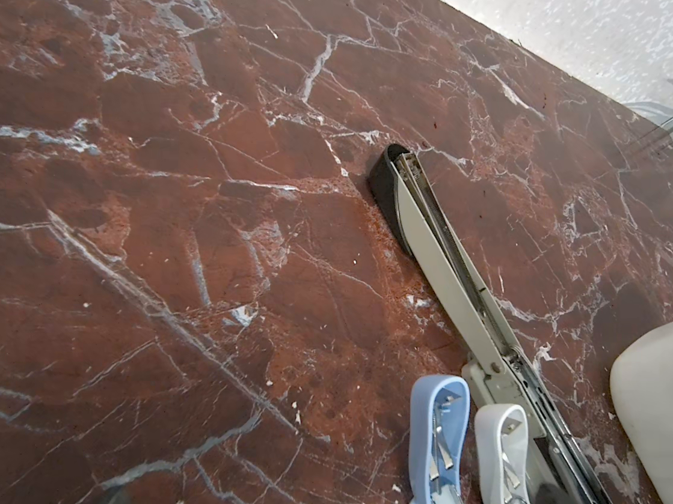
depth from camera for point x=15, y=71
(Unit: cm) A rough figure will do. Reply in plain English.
Point x=15, y=71 has a depth from the camera of 19 centimeters.

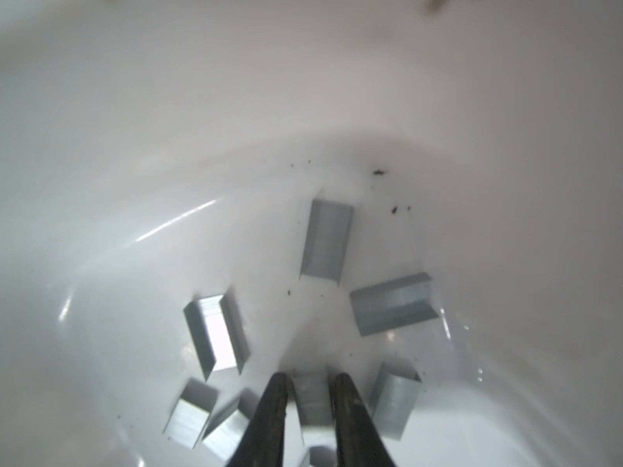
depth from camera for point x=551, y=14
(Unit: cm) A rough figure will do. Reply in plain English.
Point x=551, y=14 has a depth from the camera of 7 centimeters.

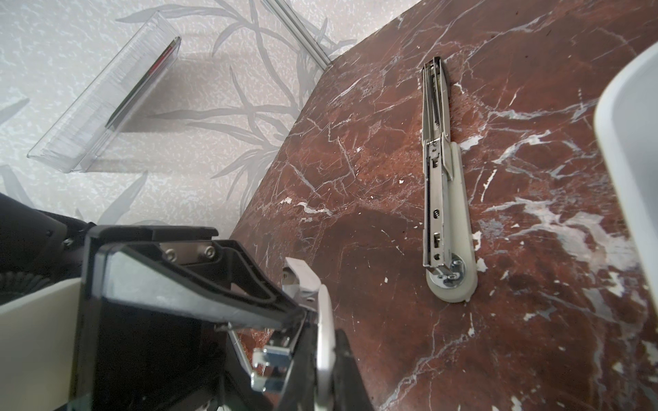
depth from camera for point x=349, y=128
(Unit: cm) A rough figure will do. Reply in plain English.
Point x=349, y=128 has a depth from the camera of 44 centimeters.

